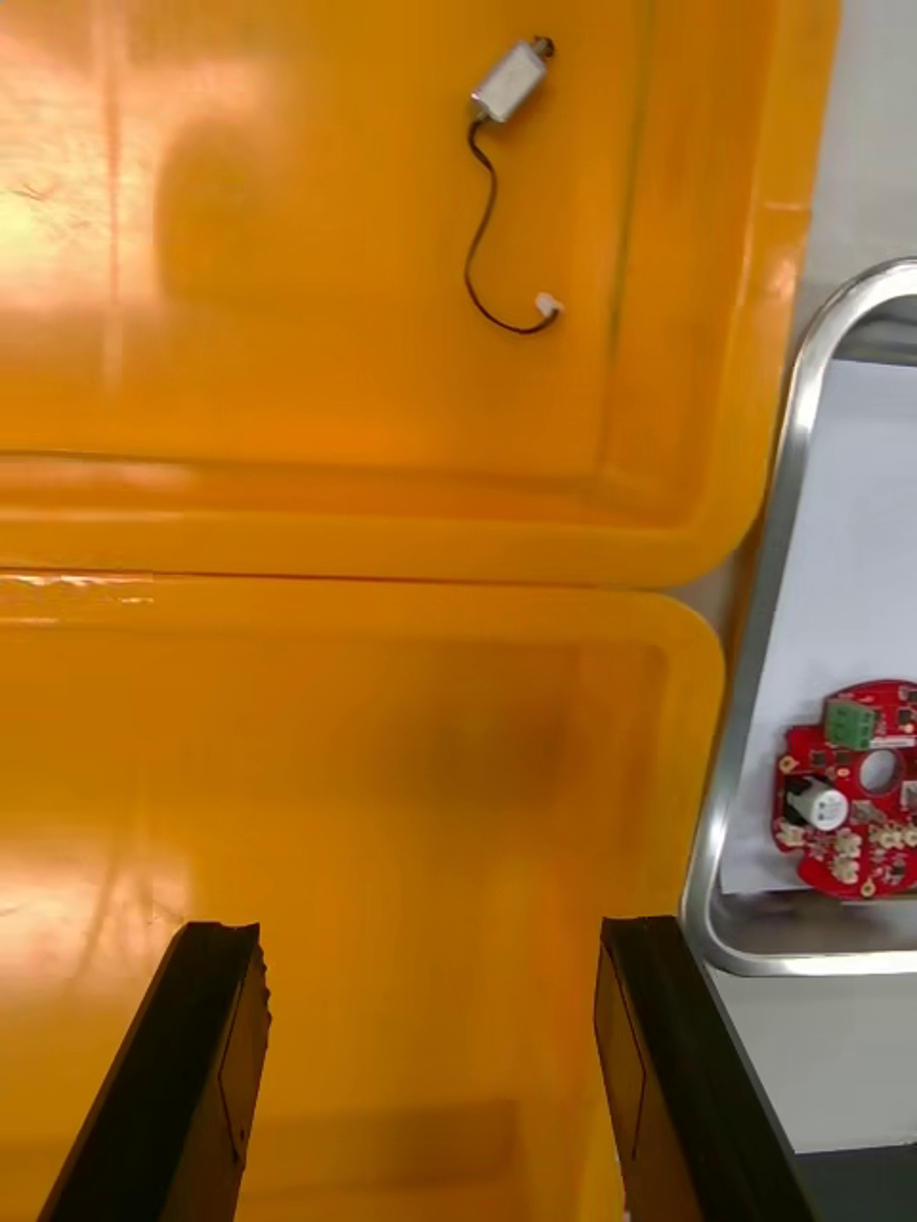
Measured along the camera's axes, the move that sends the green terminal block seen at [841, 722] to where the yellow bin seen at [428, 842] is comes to 0.157 meters to the left, 0.044 meters down and 0.005 meters back.
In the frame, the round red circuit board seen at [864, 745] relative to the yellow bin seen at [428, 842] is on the right.
